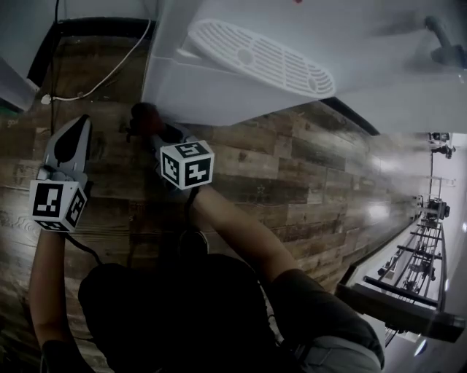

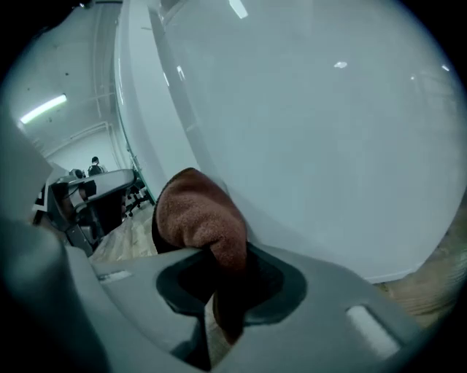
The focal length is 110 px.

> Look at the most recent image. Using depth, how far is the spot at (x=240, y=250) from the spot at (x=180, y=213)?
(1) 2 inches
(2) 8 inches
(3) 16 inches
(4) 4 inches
(1) 2 inches
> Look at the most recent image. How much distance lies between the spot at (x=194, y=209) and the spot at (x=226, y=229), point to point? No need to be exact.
1 inch
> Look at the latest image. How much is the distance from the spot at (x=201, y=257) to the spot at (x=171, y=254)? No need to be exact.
1 inch
